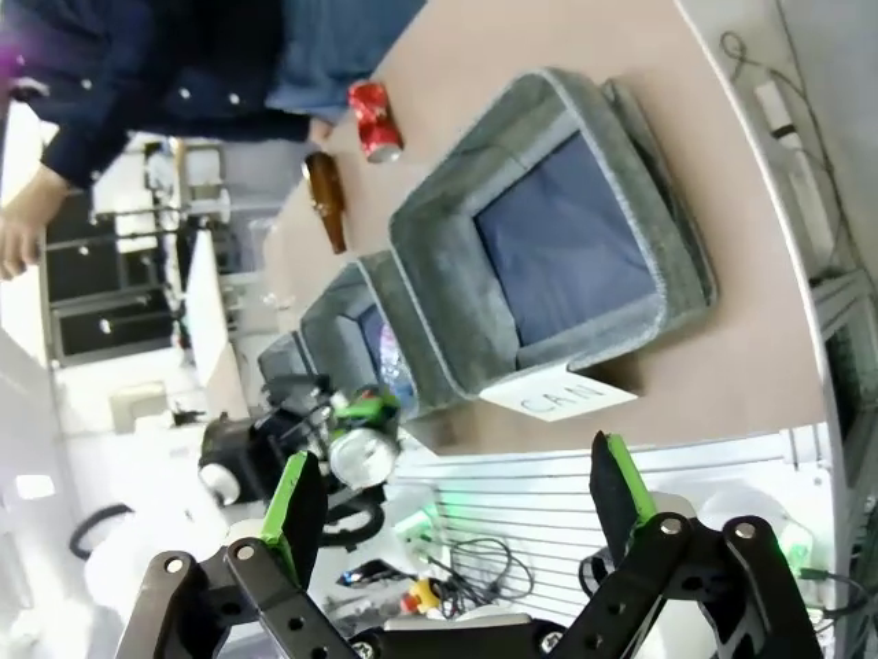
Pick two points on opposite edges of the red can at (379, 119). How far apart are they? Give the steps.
Actual size ≈ 5.2 cm
Edges: (357, 126), (392, 116)
Size in the image = √((392 - 357)² + (126 - 116)²) = 36 px
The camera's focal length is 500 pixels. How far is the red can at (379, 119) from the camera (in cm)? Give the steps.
Depth = focal length · actual size / size in the image = 500 · 5.2 / 36 = 72.2 cm
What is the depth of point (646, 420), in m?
0.44
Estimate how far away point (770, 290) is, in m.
0.32
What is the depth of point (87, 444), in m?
4.74
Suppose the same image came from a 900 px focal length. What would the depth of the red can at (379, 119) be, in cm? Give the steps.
Depth = focal length · actual size / size in the image = 900 · 5.2 / 36 = 130.0 cm
